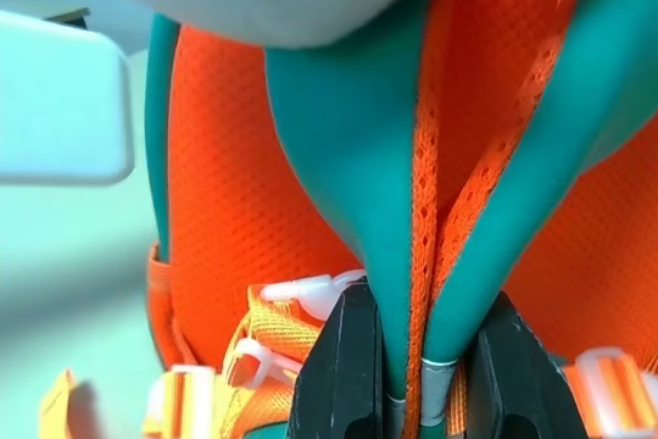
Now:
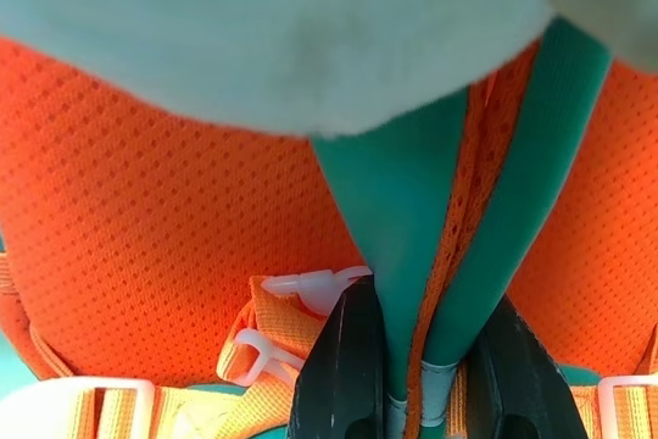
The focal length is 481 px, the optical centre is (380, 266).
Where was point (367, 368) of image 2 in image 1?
on the gripper
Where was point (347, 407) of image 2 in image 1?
on the gripper
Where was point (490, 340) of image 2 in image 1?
on the gripper
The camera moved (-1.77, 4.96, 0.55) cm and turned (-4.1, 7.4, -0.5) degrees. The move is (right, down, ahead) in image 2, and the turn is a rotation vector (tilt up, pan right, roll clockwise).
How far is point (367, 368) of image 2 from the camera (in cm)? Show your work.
Same point in image 1: it moves with the camera, so can't triangulate
Estimated depth ≈ 8.4 cm
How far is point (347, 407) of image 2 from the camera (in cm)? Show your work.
Same point in image 1: it moves with the camera, so can't triangulate
Estimated depth ≈ 7.7 cm
